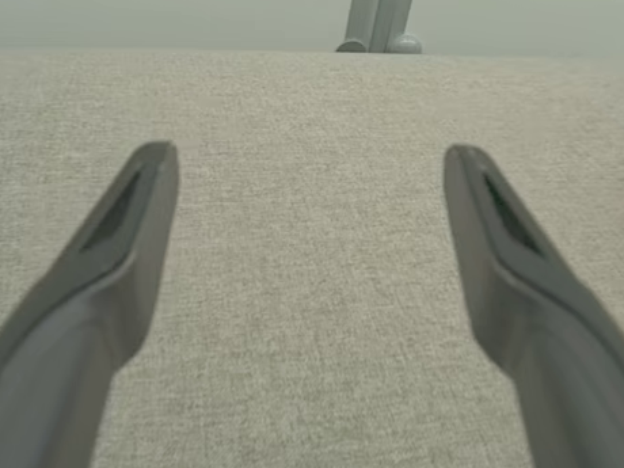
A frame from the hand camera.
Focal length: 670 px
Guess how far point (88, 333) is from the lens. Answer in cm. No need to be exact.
7 cm from the camera.
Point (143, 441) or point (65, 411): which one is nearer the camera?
point (65, 411)
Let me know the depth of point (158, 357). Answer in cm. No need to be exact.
About 21 cm.
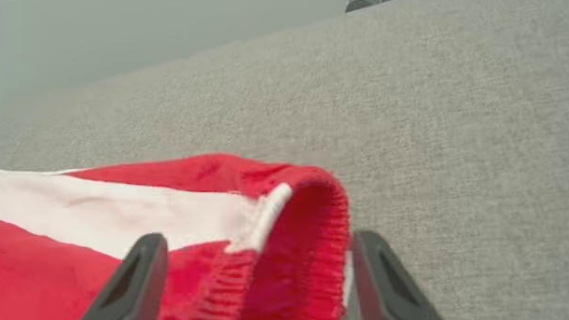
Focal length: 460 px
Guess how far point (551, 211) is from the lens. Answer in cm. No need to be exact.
17 cm from the camera.
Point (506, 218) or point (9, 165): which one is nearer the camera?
point (506, 218)
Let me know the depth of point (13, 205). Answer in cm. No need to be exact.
About 25 cm.
